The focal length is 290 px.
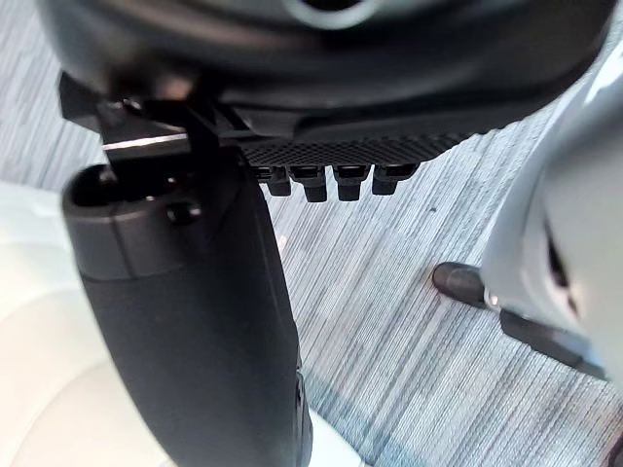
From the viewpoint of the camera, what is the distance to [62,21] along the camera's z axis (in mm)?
38

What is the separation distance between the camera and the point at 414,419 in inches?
21.69

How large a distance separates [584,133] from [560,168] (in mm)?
20

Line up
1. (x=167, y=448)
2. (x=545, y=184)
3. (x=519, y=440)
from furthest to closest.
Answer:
(x=519, y=440) → (x=545, y=184) → (x=167, y=448)

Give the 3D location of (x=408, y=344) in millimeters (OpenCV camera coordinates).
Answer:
(173, 206, 559)

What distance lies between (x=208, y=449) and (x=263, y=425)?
0.012 metres

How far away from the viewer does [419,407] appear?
0.549m

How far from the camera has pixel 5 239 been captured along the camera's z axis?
1.412 feet

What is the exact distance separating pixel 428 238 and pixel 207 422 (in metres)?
0.547

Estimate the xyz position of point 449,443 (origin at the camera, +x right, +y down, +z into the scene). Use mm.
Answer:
(239, 375, 531)

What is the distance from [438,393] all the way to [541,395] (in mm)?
164

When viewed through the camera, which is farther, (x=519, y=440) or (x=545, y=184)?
(x=519, y=440)

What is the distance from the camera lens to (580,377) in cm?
47.4

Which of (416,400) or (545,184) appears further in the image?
(416,400)

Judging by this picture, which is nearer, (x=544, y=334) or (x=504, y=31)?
(x=504, y=31)

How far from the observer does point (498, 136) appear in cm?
52.2

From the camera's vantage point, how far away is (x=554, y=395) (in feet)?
1.590

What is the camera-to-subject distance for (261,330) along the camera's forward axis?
6.1 cm

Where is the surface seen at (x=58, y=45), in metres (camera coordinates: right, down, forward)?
(-0.038, -0.028, 0.042)

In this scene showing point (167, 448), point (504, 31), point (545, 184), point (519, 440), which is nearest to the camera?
point (504, 31)

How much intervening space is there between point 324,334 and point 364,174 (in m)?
0.540

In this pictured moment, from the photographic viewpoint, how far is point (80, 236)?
1.71 inches

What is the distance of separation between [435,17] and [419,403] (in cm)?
63.8
